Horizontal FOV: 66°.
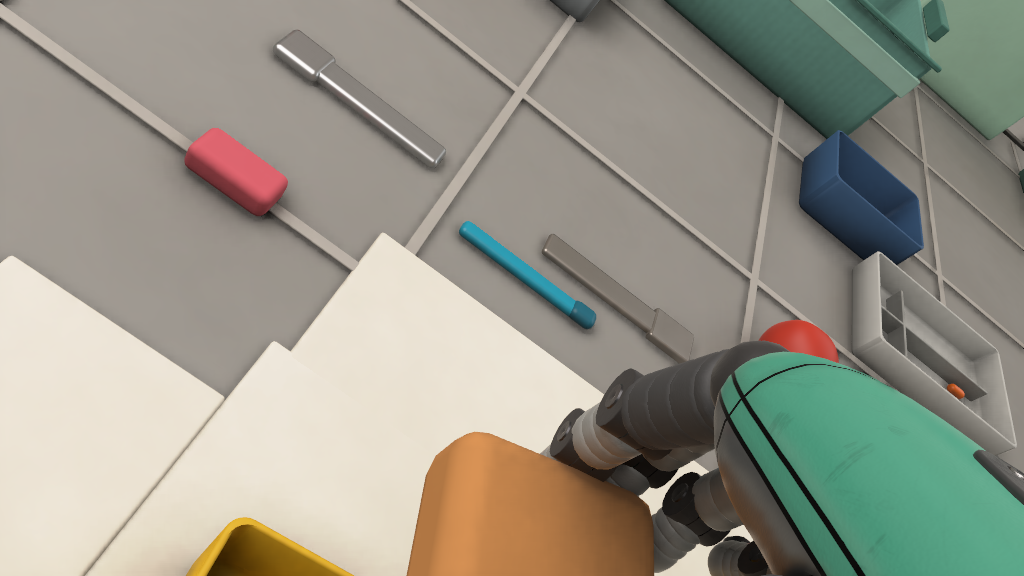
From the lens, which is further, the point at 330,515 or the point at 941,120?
the point at 941,120

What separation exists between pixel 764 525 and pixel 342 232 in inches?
14.79

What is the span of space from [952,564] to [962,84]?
1409mm

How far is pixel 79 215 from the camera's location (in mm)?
371

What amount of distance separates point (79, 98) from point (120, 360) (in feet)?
0.503

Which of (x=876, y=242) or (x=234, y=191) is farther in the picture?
(x=876, y=242)

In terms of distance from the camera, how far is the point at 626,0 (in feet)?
2.728

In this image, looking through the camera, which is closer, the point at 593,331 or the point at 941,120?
the point at 593,331

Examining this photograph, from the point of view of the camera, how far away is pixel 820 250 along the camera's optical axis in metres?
0.765

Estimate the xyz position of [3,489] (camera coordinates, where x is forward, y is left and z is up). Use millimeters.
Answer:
(292, 189, -75)

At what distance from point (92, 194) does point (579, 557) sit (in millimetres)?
314

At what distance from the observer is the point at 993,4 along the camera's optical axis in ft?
3.867

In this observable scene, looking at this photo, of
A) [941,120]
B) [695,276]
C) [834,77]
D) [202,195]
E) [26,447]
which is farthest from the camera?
[941,120]

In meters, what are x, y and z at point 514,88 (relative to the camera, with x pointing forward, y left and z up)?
(0.621, -0.002, 0.157)

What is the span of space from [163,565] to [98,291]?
12.8cm

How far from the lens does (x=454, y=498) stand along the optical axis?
17.6 cm

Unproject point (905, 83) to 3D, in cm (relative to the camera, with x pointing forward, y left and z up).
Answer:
(85.3, -42.7, 22.2)

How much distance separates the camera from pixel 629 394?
0.568 feet

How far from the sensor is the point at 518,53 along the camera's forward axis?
0.658m

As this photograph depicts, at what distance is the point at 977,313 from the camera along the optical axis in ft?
2.926

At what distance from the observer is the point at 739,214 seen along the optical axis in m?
0.716

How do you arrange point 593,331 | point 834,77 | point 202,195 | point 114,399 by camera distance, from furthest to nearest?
point 834,77 > point 593,331 > point 202,195 > point 114,399

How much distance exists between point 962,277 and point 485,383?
730 mm
